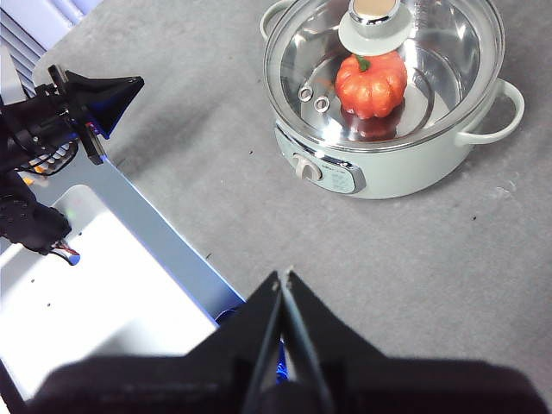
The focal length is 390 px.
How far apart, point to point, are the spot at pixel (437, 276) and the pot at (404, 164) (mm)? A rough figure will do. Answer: 143 mm
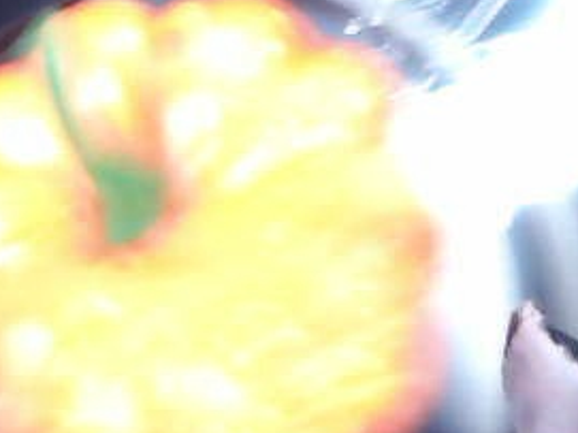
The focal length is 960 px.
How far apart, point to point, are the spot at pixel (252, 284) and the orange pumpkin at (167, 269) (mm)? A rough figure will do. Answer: 11 mm
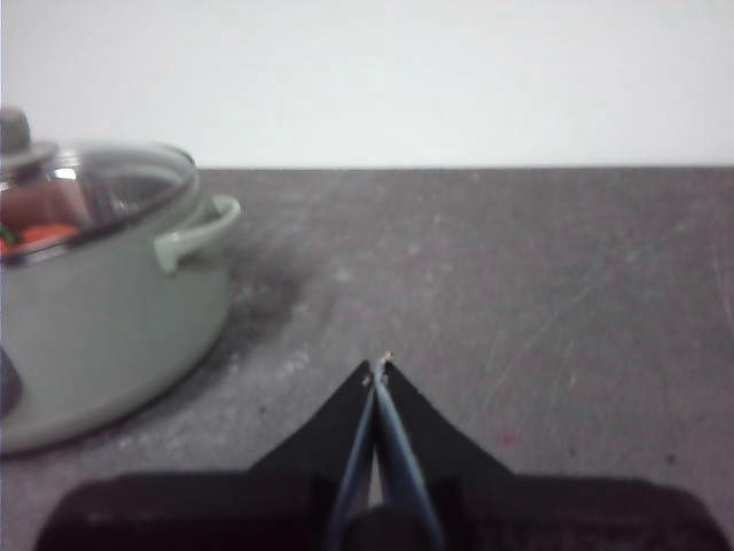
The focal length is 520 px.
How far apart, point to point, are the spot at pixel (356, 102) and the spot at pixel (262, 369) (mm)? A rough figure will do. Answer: 504 mm
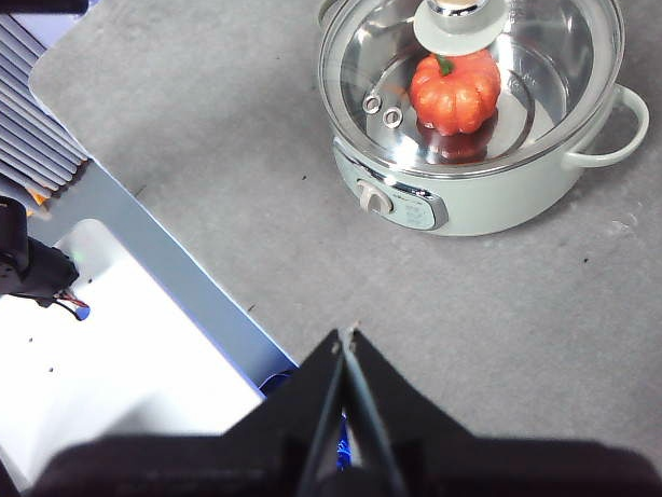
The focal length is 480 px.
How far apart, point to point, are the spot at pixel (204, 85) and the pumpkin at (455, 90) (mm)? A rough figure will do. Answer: 363 mm
